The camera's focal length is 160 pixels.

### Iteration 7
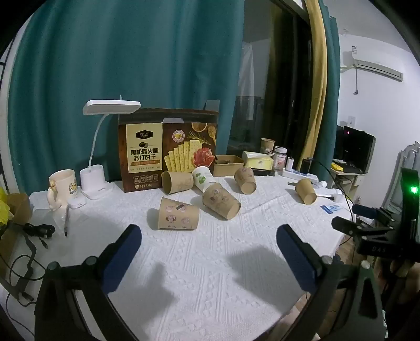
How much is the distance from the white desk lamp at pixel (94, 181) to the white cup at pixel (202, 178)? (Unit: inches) 13.9 inches
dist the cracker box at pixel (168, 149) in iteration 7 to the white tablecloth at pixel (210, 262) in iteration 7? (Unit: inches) 13.8 inches
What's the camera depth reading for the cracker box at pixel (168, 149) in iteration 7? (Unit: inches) 19.2 inches

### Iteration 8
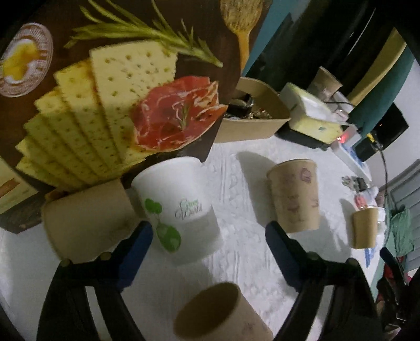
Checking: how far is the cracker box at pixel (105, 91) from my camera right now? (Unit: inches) 2.6 inches
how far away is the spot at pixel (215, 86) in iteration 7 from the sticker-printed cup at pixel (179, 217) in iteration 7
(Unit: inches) 20.2 inches

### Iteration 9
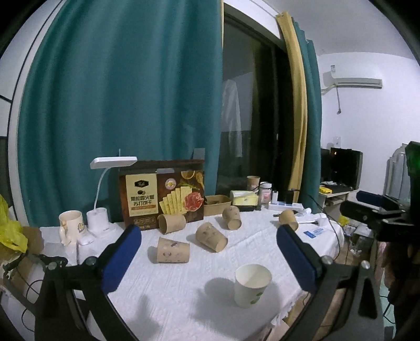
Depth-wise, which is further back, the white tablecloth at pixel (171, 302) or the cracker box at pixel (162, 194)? the cracker box

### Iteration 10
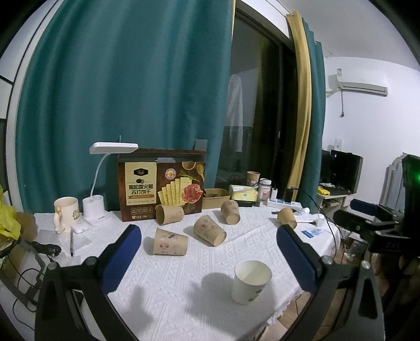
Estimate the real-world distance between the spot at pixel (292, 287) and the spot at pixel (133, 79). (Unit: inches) 32.4 inches
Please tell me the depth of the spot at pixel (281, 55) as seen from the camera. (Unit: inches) 42.0 inches
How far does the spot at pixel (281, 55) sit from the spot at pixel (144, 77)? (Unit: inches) 52.8 inches
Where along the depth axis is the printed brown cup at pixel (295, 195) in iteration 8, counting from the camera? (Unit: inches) 6.5 inches
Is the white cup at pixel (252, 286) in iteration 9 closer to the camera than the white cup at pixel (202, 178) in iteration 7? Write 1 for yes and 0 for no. 1
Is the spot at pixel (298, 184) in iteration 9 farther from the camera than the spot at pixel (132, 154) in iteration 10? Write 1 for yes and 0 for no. 1
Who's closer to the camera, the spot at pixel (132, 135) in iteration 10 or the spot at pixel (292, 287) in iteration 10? the spot at pixel (292, 287) in iteration 10
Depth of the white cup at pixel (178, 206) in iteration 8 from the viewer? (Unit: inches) 4.9 inches
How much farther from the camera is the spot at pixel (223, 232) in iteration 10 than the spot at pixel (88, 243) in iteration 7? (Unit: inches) 7.9 inches
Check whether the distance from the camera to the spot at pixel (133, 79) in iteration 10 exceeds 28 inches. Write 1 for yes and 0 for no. 0
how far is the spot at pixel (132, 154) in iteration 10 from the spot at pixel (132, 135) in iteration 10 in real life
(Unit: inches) 4.9 inches
